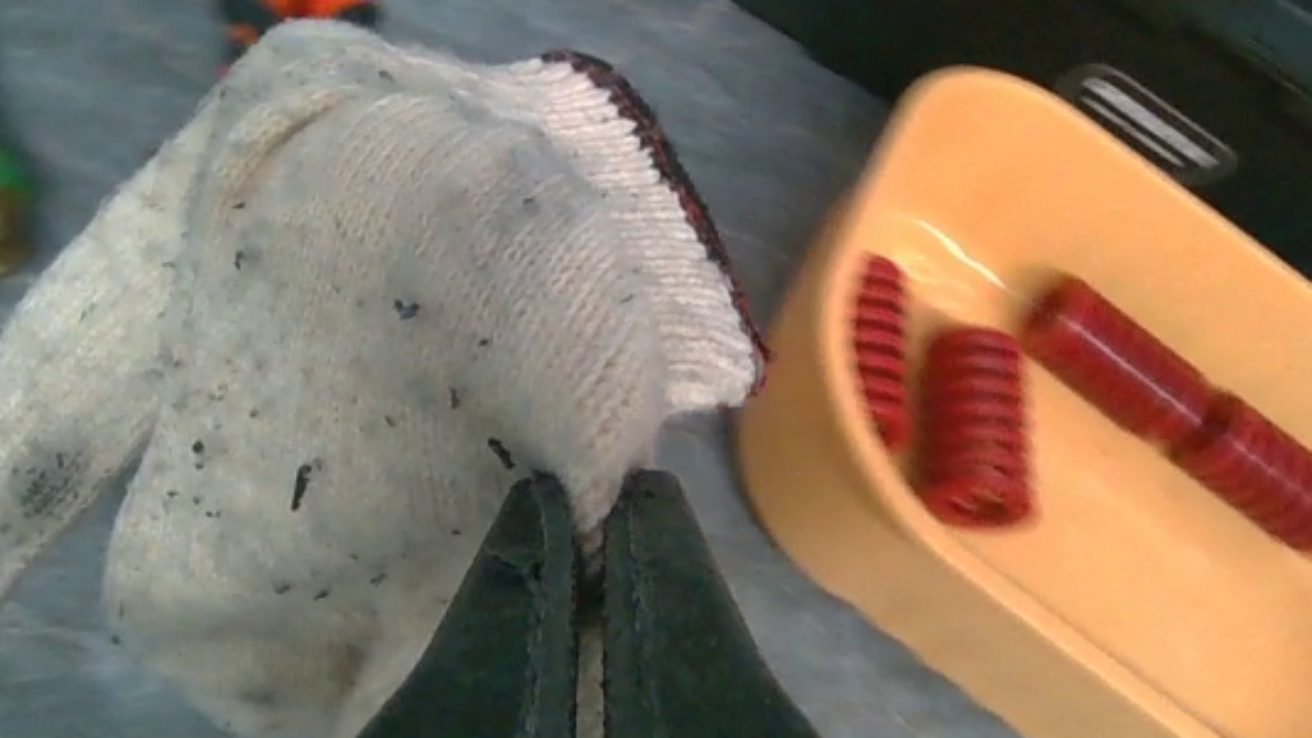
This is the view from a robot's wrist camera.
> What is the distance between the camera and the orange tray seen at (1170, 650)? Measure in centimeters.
The z-distance from the camera to the orange tray seen at (1170, 650) is 28.4 centimeters.
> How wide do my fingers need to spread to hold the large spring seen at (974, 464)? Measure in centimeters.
In reality, the large spring seen at (974, 464) is 2.8 centimeters wide.
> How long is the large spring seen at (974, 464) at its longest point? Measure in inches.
The estimate for the length of the large spring seen at (974, 464) is 2.2 inches.
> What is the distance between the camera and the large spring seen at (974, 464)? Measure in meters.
The large spring seen at (974, 464) is at a depth of 0.263 meters.
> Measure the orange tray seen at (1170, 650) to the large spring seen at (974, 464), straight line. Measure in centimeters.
Straight-line distance, the orange tray seen at (1170, 650) to the large spring seen at (974, 464): 9.4 centimeters.
